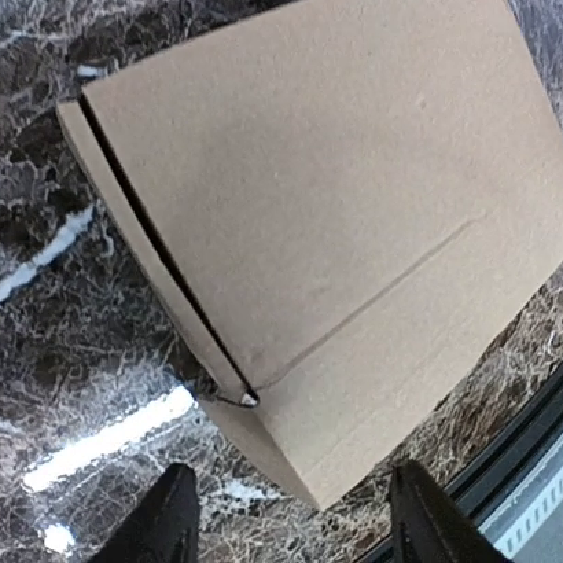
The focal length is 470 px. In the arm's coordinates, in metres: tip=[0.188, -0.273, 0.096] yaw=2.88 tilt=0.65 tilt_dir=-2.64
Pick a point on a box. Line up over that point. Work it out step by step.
Box: at (335, 177)
Spot straight below the gripper: (231, 424)
Offset right in the image ≈ 0.029 m
Offset up in the image ≈ 0.070 m
Image right, in the arm's axes = (cos(yaw), sin(yaw)) = (cos(2.88), sin(2.88)) = (-0.966, 0.259)
Image up, in the arm's axes = (-sin(yaw), cos(yaw)) = (-0.259, -0.966)
Move = offset right × image right + offset up × image up = 0.029 × (-0.966, 0.259) + 0.070 × (-0.259, -0.966) = (-0.046, -0.060) m
New position = tip + move = (0.188, -0.273) + (-0.046, -0.060) = (0.142, -0.333) m
Length of the move = √((-0.046)² + (-0.060)²) = 0.076 m
Lined up already (within 0.02 m)? 0.076 ≥ 0.02, so no
